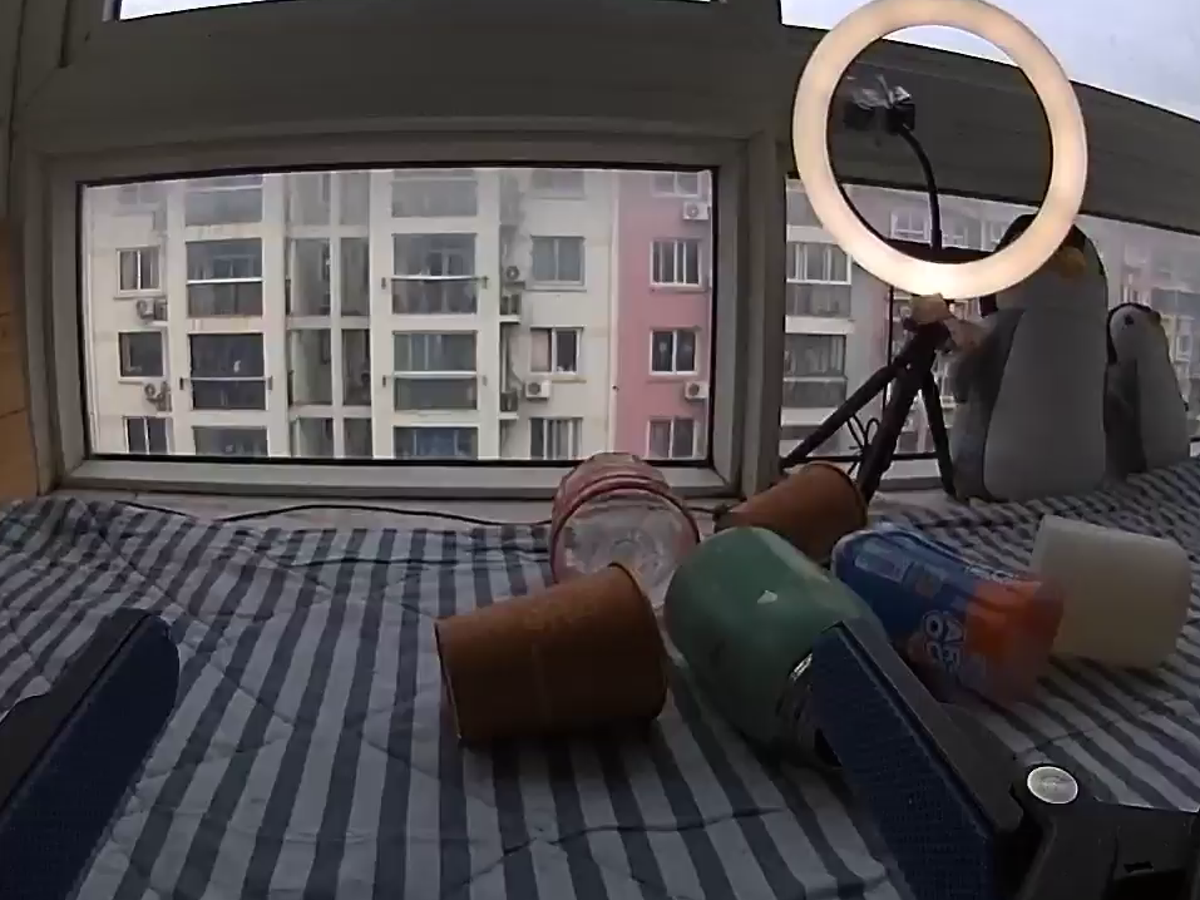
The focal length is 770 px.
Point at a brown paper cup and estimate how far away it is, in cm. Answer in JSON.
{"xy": [571, 656], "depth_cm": 29.1}
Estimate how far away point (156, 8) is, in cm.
64.2
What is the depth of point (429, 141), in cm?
66.3
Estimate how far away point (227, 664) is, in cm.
36.1
